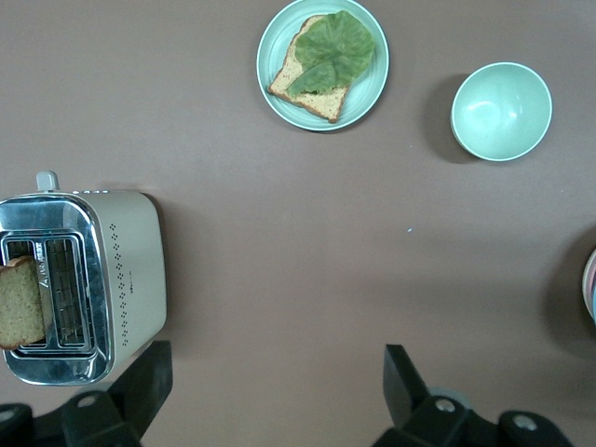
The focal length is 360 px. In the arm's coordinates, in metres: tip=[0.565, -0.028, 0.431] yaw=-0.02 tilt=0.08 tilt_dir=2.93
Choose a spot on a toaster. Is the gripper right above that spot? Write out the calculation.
Toaster: at (94, 279)
Spot straight below the gripper: (316, 246)
Error right in the image ≈ -0.273 m
Error up in the image ≈ -0.020 m
Image right, in the arm's axes = (cos(yaw), sin(yaw)) = (cos(-0.02), sin(-0.02)) = (1.000, -0.020)
Image up, in the arm's axes = (-sin(yaw), cos(yaw)) = (0.020, 1.000)
Move = error right × image right + error up × image up = -0.273 × (1.000, -0.020) + (-0.020) × (0.020, 1.000) = (-0.273, -0.015) m
New position = tip + move = (0.565, -0.028) + (-0.273, -0.015) = (0.292, -0.043) m
Distance to move = √((-0.273)² + (-0.015)²) = 0.273 m
Lined up (within 0.02 m)? 0.273 ≥ 0.02, so no
